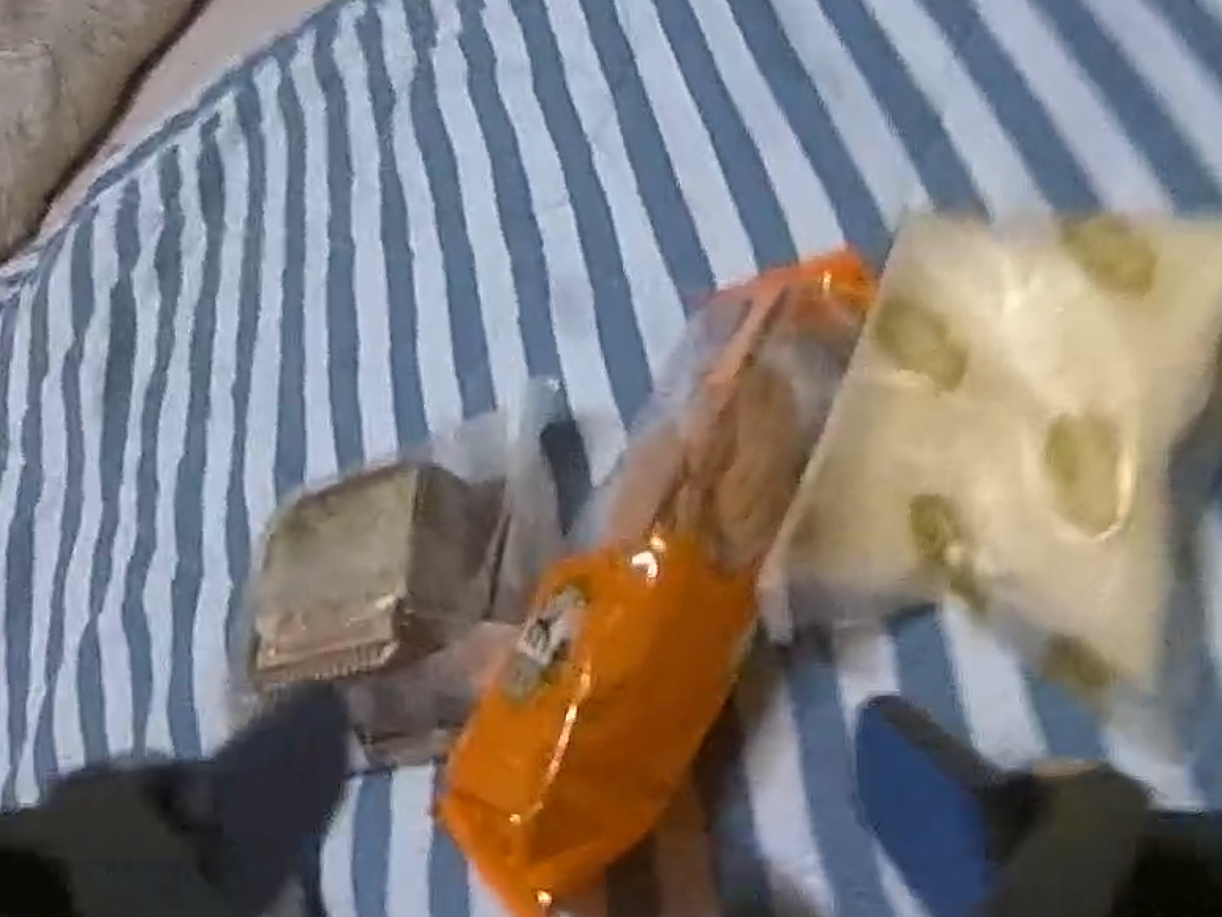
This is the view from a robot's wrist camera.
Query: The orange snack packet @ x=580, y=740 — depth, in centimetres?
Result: The orange snack packet @ x=580, y=740 sits about 19.6 cm away.
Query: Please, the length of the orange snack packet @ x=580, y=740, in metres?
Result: Around 0.134 m long.
